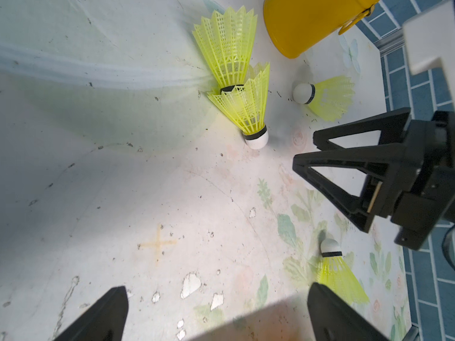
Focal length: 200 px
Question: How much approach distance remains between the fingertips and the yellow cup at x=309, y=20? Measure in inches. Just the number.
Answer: 9.5

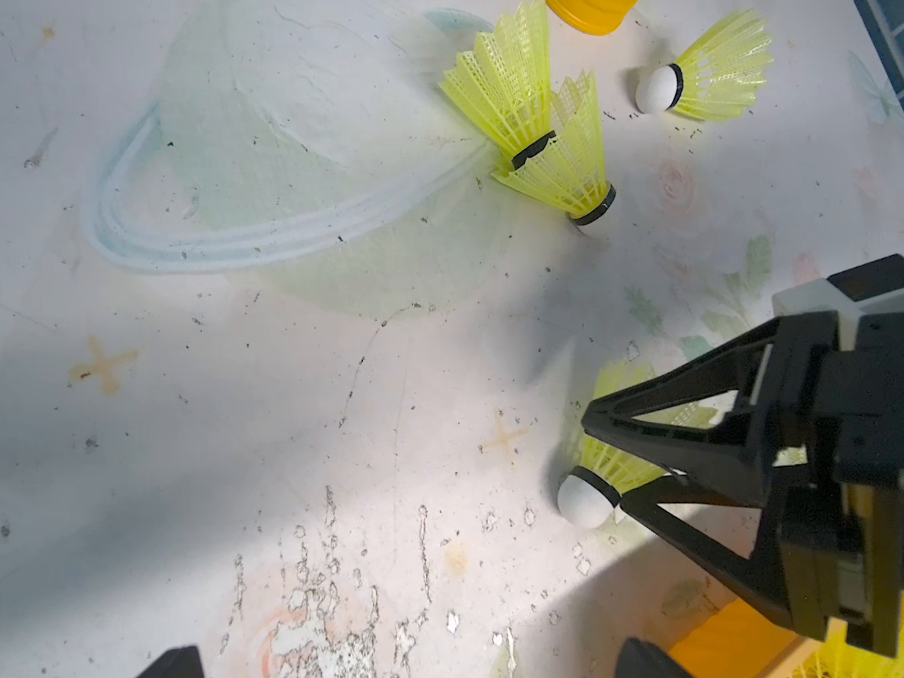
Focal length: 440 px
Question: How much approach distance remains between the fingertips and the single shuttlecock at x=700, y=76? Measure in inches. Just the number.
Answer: 12.1

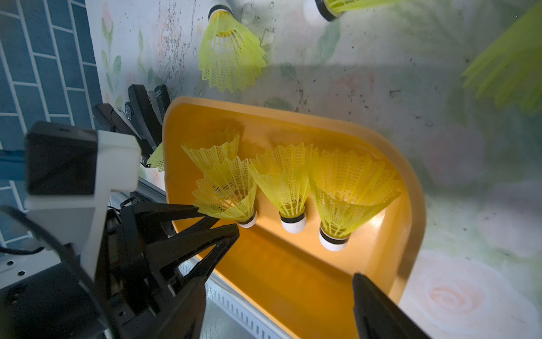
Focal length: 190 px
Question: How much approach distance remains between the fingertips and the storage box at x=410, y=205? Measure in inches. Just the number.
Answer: 0.6

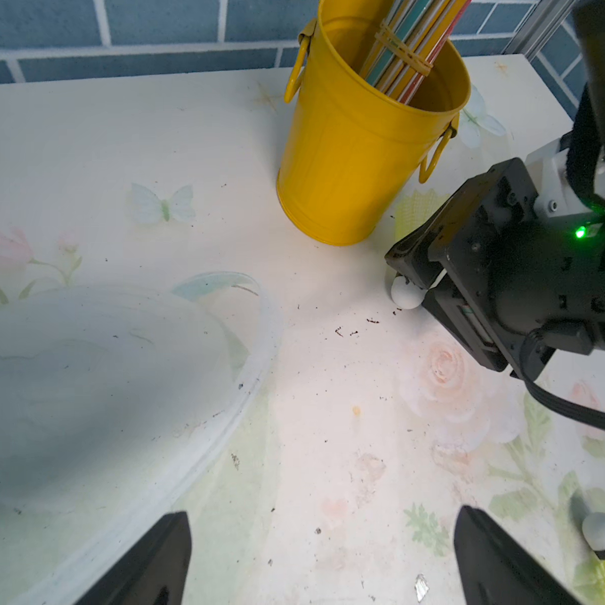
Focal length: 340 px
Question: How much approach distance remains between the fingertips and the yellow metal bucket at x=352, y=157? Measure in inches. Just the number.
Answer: 6.3

